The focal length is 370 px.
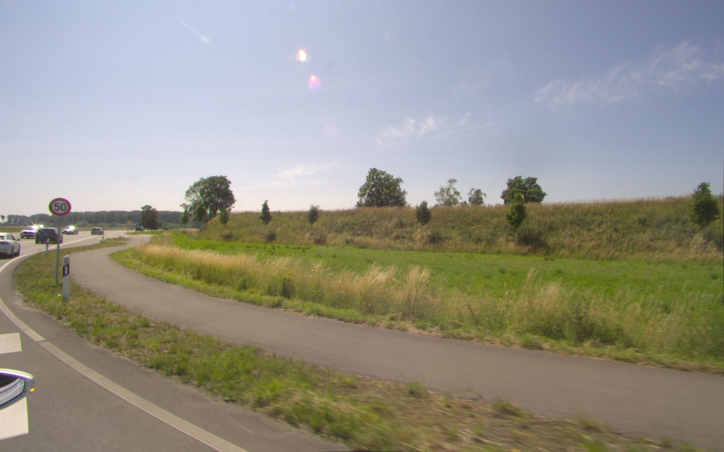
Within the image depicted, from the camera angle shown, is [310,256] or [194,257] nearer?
[194,257]

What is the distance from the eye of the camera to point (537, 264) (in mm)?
29325

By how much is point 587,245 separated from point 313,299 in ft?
122

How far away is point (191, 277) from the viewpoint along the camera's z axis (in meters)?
15.3

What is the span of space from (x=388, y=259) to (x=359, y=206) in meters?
38.8

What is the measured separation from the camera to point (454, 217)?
166 ft

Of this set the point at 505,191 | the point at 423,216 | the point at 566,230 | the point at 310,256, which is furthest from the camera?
the point at 505,191

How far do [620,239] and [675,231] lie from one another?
4511 millimetres

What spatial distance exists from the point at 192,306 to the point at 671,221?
4583cm

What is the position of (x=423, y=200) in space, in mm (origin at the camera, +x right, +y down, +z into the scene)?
(7959, -4115, 48140)

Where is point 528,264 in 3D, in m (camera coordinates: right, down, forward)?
(13.71, 2.53, 30.47)

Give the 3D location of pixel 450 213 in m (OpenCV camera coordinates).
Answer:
(12.32, -2.67, 52.06)

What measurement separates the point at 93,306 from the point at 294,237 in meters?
50.3

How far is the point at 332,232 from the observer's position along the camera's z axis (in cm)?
5665

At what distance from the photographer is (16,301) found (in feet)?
27.5

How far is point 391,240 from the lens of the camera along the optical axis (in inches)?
1975

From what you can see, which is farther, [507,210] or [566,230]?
[507,210]

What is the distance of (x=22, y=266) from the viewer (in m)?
16.6

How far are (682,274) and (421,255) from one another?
67.3ft

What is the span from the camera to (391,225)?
53844mm

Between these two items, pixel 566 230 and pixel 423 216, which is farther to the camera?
pixel 423 216

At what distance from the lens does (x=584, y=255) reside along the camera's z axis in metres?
37.1

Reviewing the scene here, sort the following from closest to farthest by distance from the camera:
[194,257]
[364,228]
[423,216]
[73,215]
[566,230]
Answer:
1. [73,215]
2. [194,257]
3. [566,230]
4. [423,216]
5. [364,228]
